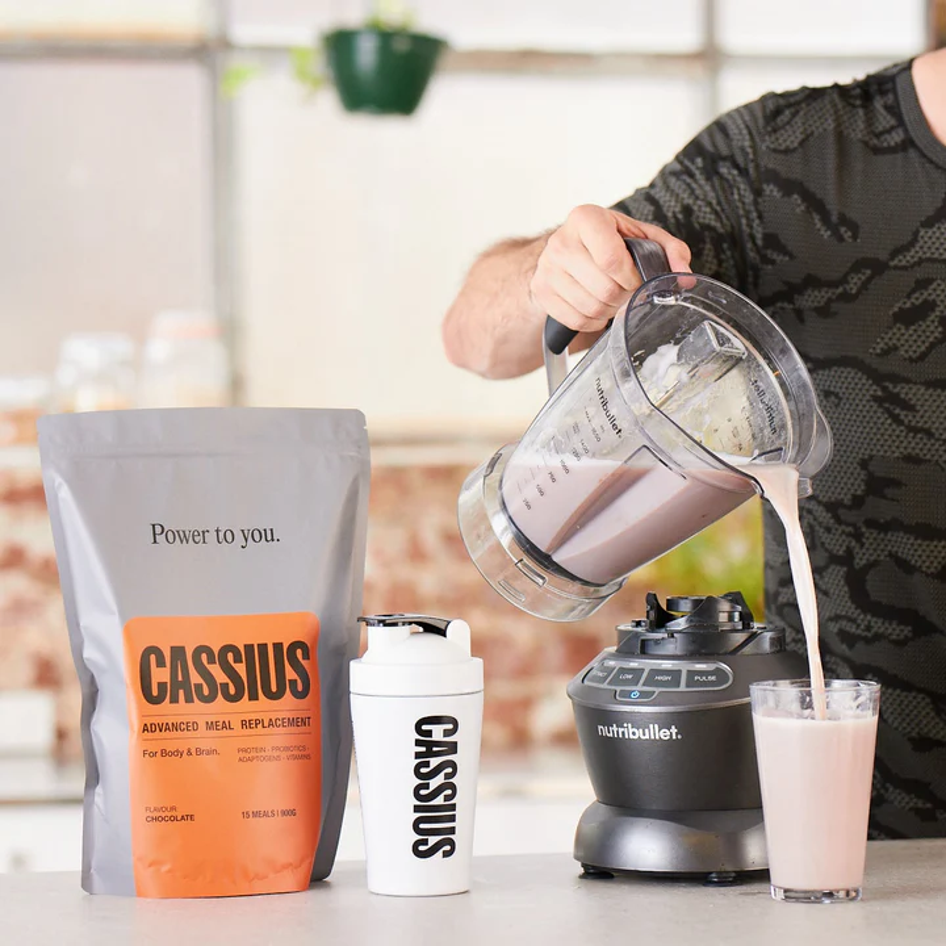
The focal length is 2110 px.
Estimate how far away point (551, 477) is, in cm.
146.6
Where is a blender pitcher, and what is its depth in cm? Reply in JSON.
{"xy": [640, 444], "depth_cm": 139.3}
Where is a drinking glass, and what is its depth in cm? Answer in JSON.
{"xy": [815, 785], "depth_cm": 134.8}
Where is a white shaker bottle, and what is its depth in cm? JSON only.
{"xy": [417, 752], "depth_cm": 137.1}
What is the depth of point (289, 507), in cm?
142.4
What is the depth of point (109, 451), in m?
1.412
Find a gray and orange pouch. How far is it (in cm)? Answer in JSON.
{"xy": [209, 637], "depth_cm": 140.2}
